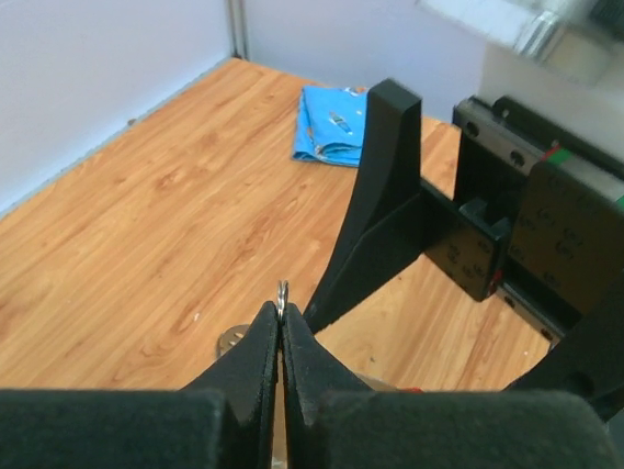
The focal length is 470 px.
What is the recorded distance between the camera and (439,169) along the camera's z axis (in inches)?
28.72

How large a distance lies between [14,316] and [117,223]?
17.7cm

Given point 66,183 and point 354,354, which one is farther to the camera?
point 66,183

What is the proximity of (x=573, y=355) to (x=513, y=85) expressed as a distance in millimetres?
85

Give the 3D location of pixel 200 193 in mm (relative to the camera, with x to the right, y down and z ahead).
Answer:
(-165, -59, 689)

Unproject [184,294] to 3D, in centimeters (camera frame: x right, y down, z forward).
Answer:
(-15.5, 7.3, 56.5)

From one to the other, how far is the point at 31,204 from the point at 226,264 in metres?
0.324

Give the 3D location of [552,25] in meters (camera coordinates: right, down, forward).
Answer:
(0.052, -0.045, 0.108)

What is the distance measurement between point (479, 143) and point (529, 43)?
62mm

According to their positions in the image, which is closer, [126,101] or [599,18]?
[599,18]

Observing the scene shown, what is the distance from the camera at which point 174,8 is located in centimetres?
82.5

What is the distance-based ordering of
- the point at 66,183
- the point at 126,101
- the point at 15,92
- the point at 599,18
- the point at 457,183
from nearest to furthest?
1. the point at 599,18
2. the point at 457,183
3. the point at 15,92
4. the point at 66,183
5. the point at 126,101

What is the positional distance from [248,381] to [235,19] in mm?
997

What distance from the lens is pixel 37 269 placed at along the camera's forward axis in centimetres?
58.7

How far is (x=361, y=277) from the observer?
0.218m

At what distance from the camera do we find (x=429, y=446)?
0.103 feet

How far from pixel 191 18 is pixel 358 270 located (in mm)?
813

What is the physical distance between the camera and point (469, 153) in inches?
7.45

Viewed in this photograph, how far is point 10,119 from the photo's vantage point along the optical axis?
64.1cm

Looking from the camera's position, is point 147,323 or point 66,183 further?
point 66,183

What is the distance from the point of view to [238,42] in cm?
99.1

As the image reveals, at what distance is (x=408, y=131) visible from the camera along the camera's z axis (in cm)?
17.6

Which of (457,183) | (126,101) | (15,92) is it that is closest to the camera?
(457,183)
